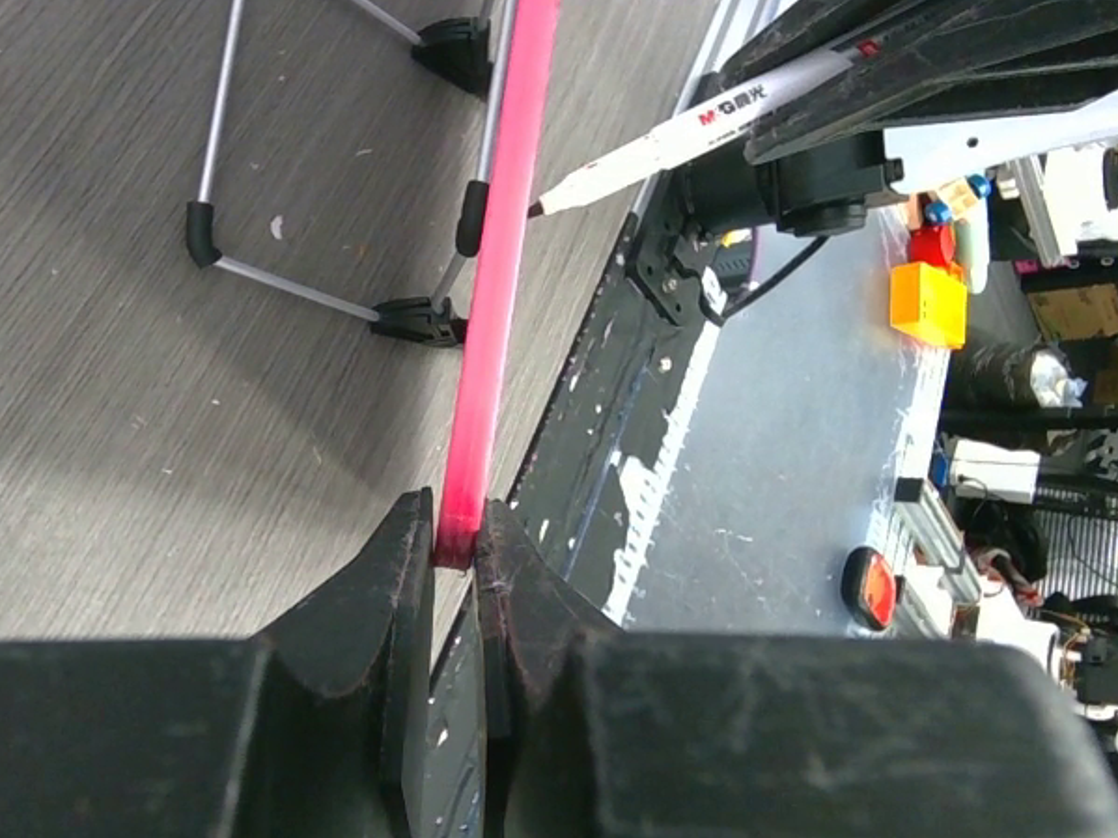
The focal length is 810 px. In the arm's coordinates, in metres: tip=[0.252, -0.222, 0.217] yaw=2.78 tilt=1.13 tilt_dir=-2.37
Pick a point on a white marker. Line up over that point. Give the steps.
White marker: at (712, 120)
Going straight down, the gripper lands at: (88, 498)
Error right in the picture ≈ 0.055 m
Error up in the picture ≈ 0.085 m
Picture right, in the arm's axes = (cos(yaw), sin(yaw)) = (cos(2.78), sin(2.78)) = (-0.935, 0.354)
Picture up, in the arm's axes = (-sin(yaw), cos(yaw)) = (-0.354, -0.935)
Move = error right · picture right + error up · picture up = 0.055 · (-0.935, 0.354) + 0.085 · (-0.354, -0.935) = (-0.082, -0.060) m
Goal = tip + move = (0.252, -0.222) + (-0.082, -0.060) = (0.170, -0.282) m
Distance to move = √((-0.082)² + (-0.060)²) = 0.102 m
Lined up before the move (within 0.02 m)? 0.102 ≥ 0.02, so no
